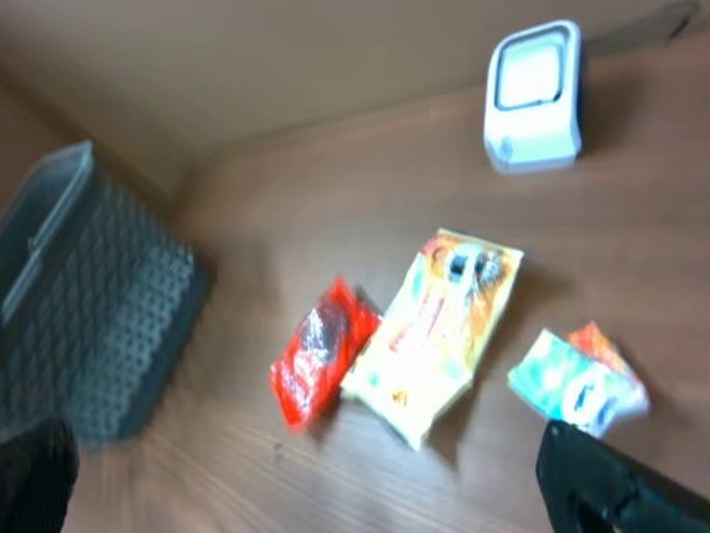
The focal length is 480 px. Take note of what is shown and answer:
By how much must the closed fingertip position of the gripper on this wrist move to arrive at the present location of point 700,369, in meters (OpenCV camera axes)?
(0.267, 0.043, 0.289)

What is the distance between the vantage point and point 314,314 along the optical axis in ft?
1.903

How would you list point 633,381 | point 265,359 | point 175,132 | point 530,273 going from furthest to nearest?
point 175,132, point 265,359, point 530,273, point 633,381

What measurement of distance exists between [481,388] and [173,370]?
49.5cm

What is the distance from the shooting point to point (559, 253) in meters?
0.489

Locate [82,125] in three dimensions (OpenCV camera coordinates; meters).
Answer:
(-0.585, -0.303, 0.971)

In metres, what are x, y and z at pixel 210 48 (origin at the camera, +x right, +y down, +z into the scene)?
(-0.237, -0.359, 0.765)

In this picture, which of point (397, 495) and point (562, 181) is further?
point (562, 181)

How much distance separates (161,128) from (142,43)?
24.8 centimetres

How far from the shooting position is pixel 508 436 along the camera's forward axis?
16.98 inches

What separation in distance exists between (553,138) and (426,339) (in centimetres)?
24.4

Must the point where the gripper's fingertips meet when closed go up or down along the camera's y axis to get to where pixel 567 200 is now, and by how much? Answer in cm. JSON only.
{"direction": "up", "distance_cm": 10.2}

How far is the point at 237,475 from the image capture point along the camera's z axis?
569 mm

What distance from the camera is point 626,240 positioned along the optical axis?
1.512 ft

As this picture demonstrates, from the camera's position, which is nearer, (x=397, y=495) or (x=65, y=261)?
(x=397, y=495)

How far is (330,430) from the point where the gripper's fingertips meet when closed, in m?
0.460

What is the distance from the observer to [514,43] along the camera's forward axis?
542 millimetres

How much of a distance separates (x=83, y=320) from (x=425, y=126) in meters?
0.550

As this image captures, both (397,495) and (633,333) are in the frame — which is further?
(397,495)

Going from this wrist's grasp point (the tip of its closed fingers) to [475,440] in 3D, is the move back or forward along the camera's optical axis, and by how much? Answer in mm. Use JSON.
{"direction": "forward", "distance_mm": 350}

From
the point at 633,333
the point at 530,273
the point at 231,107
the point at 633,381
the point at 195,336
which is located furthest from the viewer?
the point at 231,107

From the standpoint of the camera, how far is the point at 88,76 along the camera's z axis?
0.924 meters

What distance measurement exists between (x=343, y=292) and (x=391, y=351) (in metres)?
0.108

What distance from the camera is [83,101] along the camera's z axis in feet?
3.184

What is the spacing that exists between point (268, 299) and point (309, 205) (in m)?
0.165

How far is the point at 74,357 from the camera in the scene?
620 millimetres

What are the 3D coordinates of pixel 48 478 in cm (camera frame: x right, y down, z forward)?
(-5.5, 3.8, 8.0)
